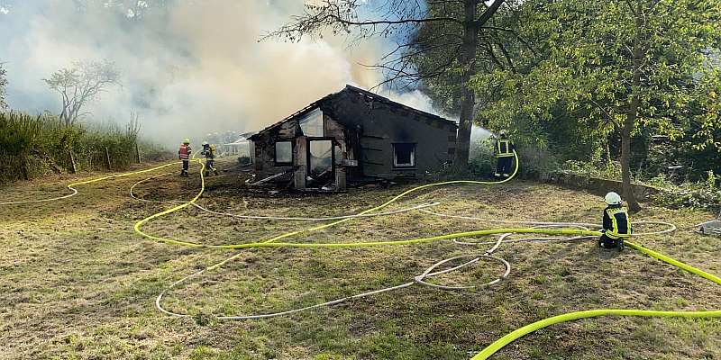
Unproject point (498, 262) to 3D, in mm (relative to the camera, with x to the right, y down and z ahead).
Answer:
(1880, 1121, 5918)

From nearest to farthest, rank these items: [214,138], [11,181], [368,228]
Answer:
[368,228] → [11,181] → [214,138]

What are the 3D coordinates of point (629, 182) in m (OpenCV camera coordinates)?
(5.28, 0.04, 8.55)

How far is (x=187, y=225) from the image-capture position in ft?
30.3

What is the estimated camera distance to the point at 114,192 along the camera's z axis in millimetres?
13375

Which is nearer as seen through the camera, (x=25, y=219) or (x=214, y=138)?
(x=25, y=219)

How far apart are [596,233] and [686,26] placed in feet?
12.1

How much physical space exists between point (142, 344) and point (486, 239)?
512 centimetres

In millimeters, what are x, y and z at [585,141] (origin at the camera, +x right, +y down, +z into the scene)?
(7871, -1341, 15242)

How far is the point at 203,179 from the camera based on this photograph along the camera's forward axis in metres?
16.1

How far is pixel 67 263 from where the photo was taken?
6.55m

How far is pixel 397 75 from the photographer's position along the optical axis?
48.9ft

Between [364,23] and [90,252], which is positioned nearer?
[90,252]

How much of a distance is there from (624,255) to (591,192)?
5.83 m

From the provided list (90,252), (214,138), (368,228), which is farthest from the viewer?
(214,138)

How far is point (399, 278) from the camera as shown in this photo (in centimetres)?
547

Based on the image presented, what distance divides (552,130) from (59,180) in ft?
58.7

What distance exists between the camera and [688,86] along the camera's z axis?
826 cm

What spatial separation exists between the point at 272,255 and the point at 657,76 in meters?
7.10

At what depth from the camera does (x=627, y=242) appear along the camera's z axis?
6.14 m

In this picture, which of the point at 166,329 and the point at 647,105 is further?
the point at 647,105

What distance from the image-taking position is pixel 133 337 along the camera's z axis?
4.12 meters

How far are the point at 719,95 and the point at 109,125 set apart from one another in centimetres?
3051
